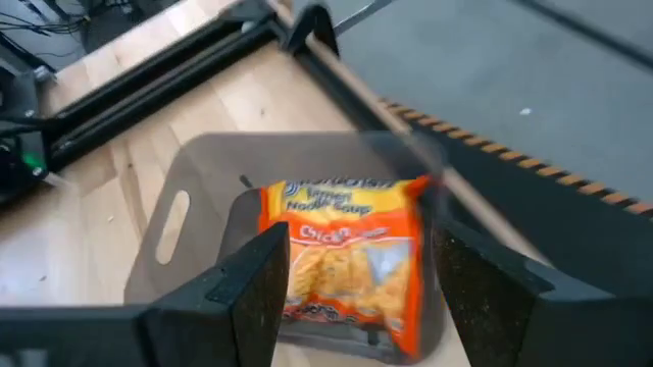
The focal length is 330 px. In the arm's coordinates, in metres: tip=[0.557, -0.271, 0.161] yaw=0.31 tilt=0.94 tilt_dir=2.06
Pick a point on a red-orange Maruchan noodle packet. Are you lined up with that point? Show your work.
Red-orange Maruchan noodle packet: at (352, 217)
Spot straight below the gripper: (384, 300)
Offset right in the picture ≈ -0.015 m
Offset up in the picture ≈ 0.053 m
Picture right, in the arm's axes = (cos(yaw), sin(yaw)) = (cos(0.31), sin(0.31)) = (0.952, 0.305)
Picture up, in the arm's axes = (-sin(yaw), cos(yaw)) = (-0.305, 0.952)
Move = offset right × picture right + offset up × picture up = -0.015 × (0.952, 0.305) + 0.053 × (-0.305, 0.952) = (-0.030, 0.046) m
New position = tip + move = (0.557, -0.271) + (-0.030, 0.046) = (0.527, -0.225) m
Distance to move = √((-0.030)² + 0.046²) = 0.055 m
Lined up (within 0.02 m)? 0.055 ≥ 0.02, so no
